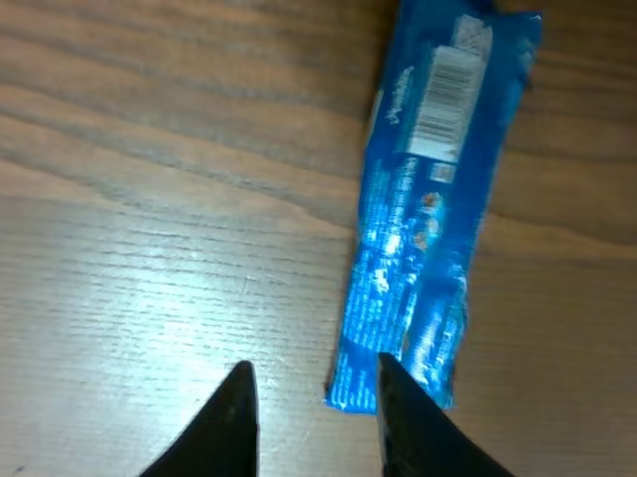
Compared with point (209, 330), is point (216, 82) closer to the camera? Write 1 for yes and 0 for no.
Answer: 1
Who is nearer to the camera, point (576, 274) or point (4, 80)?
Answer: Point (4, 80) is closest.
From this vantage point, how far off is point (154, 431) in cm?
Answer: The depth is 21.3 centimetres.
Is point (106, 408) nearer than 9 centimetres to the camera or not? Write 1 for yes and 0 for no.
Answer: 0
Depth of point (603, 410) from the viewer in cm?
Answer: Around 23.6 centimetres.
